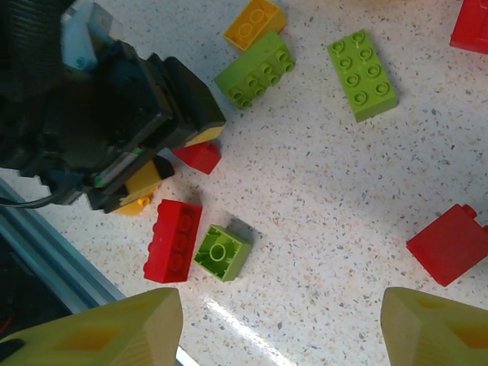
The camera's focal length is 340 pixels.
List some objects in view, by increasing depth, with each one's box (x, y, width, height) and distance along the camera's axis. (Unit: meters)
green toy brick: [328, 30, 71, 92], 0.243 m
red toy brick: [143, 199, 59, 85], 0.257 m
green toy brick: [194, 225, 58, 57], 0.261 m
green toy brick: [215, 31, 80, 78], 0.268 m

